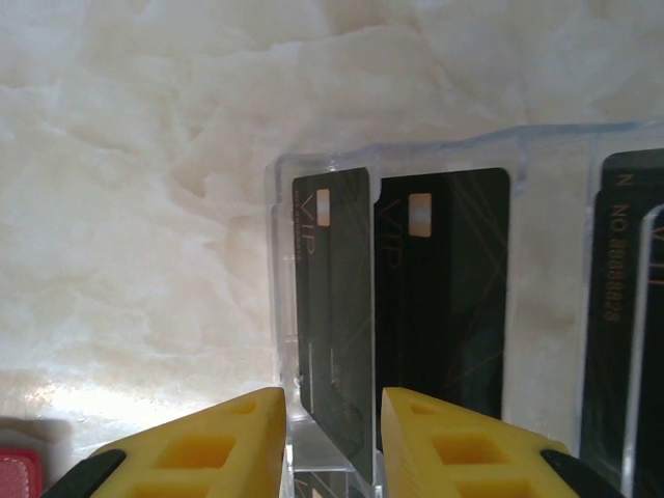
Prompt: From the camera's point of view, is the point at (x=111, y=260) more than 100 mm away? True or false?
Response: true

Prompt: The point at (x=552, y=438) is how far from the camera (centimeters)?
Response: 17.1 cm

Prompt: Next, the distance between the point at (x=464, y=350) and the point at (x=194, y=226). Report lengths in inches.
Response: 4.0 in

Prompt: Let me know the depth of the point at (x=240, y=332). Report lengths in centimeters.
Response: 15.5 cm

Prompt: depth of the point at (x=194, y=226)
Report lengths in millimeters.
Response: 148 mm

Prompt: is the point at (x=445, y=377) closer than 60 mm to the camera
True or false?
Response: false

